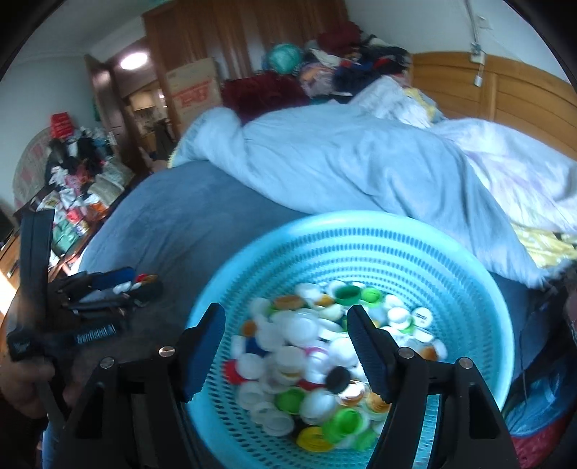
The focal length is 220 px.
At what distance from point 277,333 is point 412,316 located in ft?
0.589

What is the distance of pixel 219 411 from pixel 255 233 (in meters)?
0.404

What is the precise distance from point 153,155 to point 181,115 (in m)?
2.729

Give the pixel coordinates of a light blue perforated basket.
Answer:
[480, 299]

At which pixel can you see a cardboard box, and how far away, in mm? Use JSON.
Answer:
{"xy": [194, 90], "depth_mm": 1288}

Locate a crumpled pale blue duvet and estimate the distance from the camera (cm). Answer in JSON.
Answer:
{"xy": [343, 158], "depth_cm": 53.6}

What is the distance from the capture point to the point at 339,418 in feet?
0.552

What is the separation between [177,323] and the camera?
345 millimetres

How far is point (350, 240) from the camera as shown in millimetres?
318

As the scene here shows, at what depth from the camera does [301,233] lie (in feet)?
1.036

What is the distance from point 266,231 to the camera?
520mm

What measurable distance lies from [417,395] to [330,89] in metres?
1.731

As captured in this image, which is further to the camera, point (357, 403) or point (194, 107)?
point (194, 107)

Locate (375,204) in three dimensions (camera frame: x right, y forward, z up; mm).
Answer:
(196, 442, 99)

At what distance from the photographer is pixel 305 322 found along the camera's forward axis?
9.66 inches

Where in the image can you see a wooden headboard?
(505,90)

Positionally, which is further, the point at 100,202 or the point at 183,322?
the point at 100,202

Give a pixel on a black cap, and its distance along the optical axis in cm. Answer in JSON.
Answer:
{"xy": [338, 378], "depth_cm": 19.0}

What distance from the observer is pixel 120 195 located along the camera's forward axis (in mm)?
1501

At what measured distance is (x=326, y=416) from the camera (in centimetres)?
17.5

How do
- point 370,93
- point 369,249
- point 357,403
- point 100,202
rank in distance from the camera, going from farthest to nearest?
point 100,202 > point 370,93 > point 369,249 > point 357,403

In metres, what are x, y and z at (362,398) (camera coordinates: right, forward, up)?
(0.079, 0.177, -0.148)
